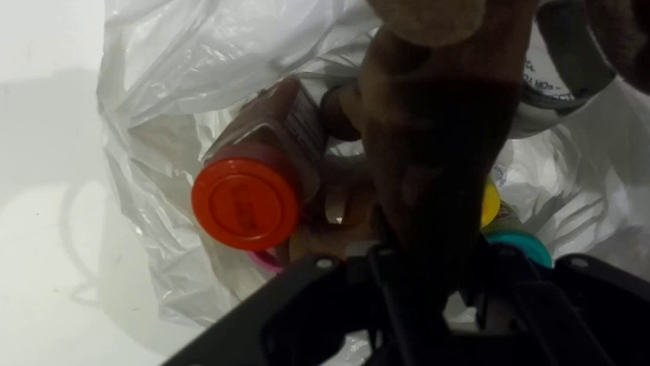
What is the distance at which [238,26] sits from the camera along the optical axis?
0.211 metres

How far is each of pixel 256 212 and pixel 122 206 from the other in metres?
0.129

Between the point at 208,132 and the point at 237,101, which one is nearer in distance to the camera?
the point at 237,101

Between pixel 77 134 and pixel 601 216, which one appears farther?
pixel 77 134

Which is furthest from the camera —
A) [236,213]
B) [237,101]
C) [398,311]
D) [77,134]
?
[77,134]

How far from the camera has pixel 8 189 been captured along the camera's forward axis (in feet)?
1.035

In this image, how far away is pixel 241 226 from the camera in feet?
0.556

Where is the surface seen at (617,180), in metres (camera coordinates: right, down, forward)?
(0.175, -0.001, 0.253)

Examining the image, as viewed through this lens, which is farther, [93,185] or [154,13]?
[93,185]

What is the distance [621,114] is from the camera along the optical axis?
236mm

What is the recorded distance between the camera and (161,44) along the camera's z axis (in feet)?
0.702

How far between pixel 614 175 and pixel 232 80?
0.226m

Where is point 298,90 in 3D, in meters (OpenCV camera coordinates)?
(-0.014, -0.049, 0.227)

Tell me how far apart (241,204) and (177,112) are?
0.080 m

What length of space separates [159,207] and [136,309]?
152 millimetres

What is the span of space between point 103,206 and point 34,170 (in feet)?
0.162

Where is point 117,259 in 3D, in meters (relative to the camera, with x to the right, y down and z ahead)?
(-0.157, 0.058, 0.339)

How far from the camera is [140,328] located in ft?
1.232

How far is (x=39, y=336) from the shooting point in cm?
39.0

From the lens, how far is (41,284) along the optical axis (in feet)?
1.176

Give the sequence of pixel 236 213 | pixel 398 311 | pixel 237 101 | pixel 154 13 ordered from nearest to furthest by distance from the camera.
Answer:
pixel 398 311
pixel 236 213
pixel 154 13
pixel 237 101

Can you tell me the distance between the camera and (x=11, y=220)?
329mm

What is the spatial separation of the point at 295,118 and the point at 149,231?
0.411 ft
